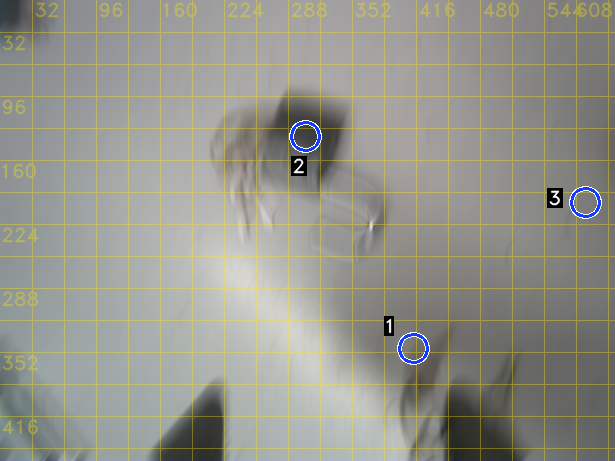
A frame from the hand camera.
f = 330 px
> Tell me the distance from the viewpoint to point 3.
117 millimetres.
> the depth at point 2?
140 millimetres.
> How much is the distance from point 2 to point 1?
96 millimetres.
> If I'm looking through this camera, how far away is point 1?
136 millimetres.
